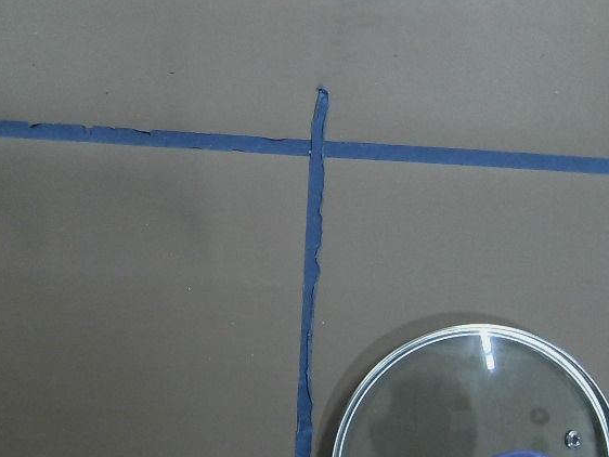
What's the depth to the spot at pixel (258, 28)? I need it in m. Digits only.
0.304
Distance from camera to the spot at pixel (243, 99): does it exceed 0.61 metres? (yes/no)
no
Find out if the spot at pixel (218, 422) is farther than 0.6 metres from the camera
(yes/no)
no
